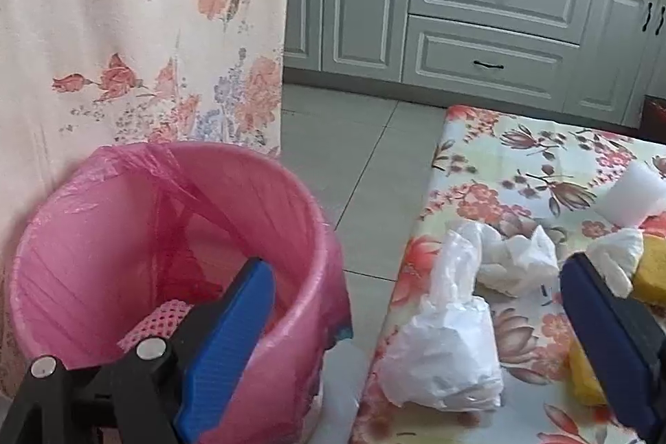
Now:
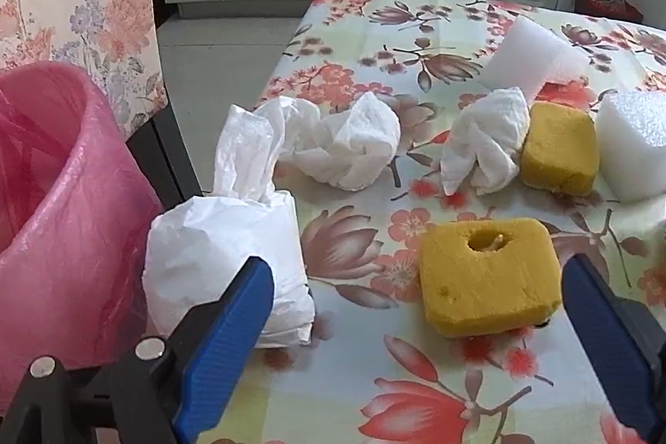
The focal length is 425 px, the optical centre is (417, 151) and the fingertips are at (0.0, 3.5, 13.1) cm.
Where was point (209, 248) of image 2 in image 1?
[459, 342]
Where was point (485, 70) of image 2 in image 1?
[599, 200]
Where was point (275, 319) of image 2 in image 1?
[484, 391]
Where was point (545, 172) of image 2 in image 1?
[650, 290]
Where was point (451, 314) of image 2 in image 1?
[598, 388]
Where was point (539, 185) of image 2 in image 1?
[643, 299]
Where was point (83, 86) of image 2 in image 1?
[295, 185]
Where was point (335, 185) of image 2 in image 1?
[502, 292]
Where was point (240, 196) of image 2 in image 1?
[461, 302]
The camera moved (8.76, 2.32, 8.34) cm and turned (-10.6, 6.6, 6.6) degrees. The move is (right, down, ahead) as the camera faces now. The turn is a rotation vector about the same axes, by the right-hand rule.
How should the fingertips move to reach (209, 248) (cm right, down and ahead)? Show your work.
In image 1: (459, 342)
Lens distortion: too large to triangulate
Depth by eye: about 14.9 cm
Right of the camera: about -8.1 cm
Down from the camera: about 3.8 cm
From the fingertips = (right, down, depth) - fingertips = (-8.1, 3.8, 14.9) - (0.0, 3.5, 13.1) = (-8.1, 0.3, 1.8) cm
Between the fingers? no
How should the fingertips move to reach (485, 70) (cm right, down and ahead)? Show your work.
In image 1: (599, 200)
Lens distortion: too large to triangulate
Depth by eye: about 36.1 cm
Right of the camera: about 5.9 cm
Down from the camera: about -7.0 cm
From the fingertips = (right, down, depth) - fingertips = (5.9, -7.0, 36.1) - (0.0, 3.5, 13.1) = (5.9, -10.5, 23.0) cm
Between the fingers? no
